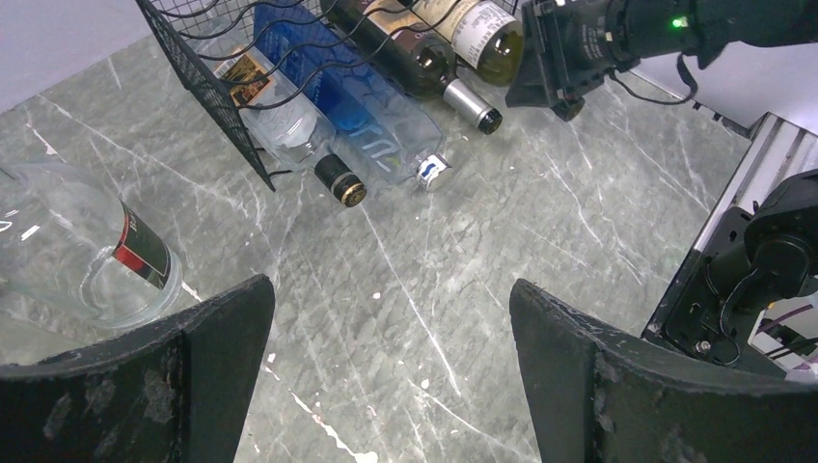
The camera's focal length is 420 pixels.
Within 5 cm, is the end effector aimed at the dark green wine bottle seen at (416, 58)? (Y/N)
N.

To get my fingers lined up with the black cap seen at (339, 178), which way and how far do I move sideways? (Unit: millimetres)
Left: 61 mm.

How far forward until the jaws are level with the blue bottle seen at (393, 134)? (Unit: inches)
9.8 in.

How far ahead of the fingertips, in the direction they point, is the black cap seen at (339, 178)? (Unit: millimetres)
209 mm.

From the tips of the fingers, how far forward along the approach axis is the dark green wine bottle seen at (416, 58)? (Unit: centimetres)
37.4 cm.

